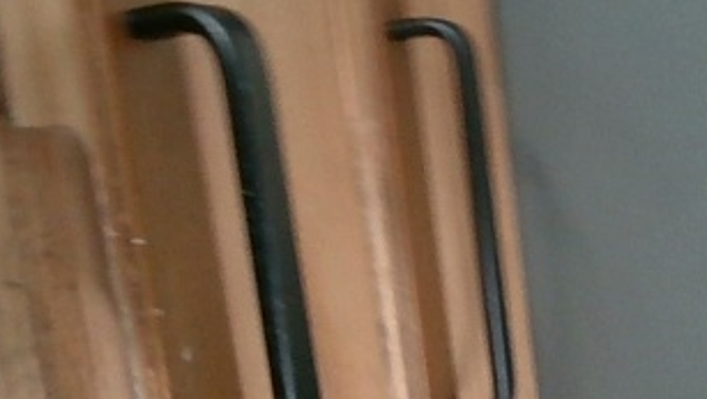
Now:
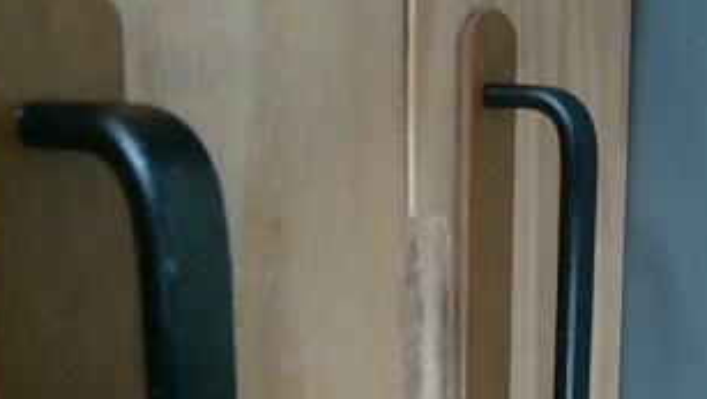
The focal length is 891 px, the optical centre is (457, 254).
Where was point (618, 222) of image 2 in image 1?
[502, 144]
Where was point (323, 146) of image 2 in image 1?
[289, 60]
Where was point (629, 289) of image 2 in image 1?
[520, 199]
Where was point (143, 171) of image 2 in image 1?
[220, 33]
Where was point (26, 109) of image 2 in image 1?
[132, 12]
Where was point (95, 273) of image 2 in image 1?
[175, 125]
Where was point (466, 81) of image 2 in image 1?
[374, 20]
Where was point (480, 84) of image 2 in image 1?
[383, 22]
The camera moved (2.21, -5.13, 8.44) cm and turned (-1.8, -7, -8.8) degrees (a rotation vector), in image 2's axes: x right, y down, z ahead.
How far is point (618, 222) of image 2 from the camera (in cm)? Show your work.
Match in image 1: (502, 144)
Lens distortion: small
With the camera's turn undone = (502, 144) rotated by (1.8, 7, 8.8) degrees = (631, 130)
Disparity in y = 130 - 222 = -92 px
Pixels from centre = 130 - 254 = -124 px
Depth = (focal length * move down - pixels from centre * move ahead) / disparity = (891 * (-5.13) - (-124) * 8.44) / (-92) = (-4570.83 - (-1046.56)) / (-92) = -3524.27 / (-92) = 38.3 cm
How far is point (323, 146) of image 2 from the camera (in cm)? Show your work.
Match in image 1: (289, 60)
Lens distortion: small
With the camera's turn undone = (289, 60) rotated by (1.8, 7, 8.8) degrees = (432, 18)
Disparity in y = 18 - 146 = -128 px
Pixels from centre = 18 - 254 = -236 px
Depth = (focal length * move down - pixels from centre * move ahead) / disparity = (891 * (-5.13) - (-236) * 8.44) / (-128) = (-4570.83 - (-1991.84)) / (-128) = -2578.99 / (-128) = 20.1 cm
